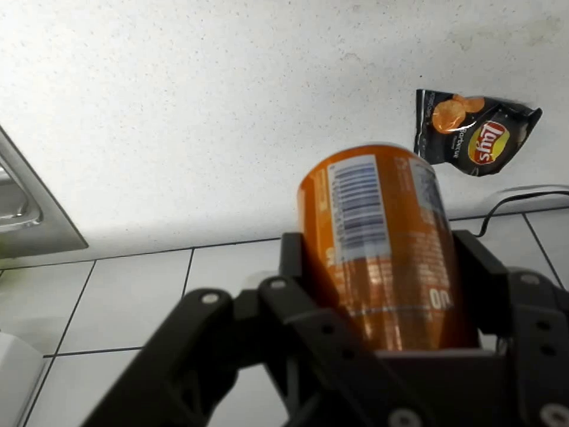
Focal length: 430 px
Prompt: Depth estimate for the orange cylindrical metal can at (x=379, y=249), please. Answer in cm. Digits only.
Response: 13.4

Prompt: Depth of pixel (x=297, y=26) from the viewer? Answer in cm. Digits only.
Response: 53.9

Prompt: Find which of pixel (x=231, y=19) and pixel (x=66, y=330) lies farther from the camera.
Response: pixel (x=66, y=330)

Prompt: How far away from the viewer does pixel (x=60, y=90) sit? Answer in cm. Digits only.
Response: 61.1

Prompt: Please compute the straight-line distance between pixel (x=130, y=85) and the orange cylindrical metal can at (x=379, y=249). Answer in cm. Digits only.
Response: 56.0

Prompt: What's the camera's distance to pixel (x=130, y=85)? Answer in cm. Digits only.
Response: 60.2

Prompt: Along the viewing direction, how far away is pixel (x=79, y=194)? Answer in cm. Digits only.
Response: 75.0

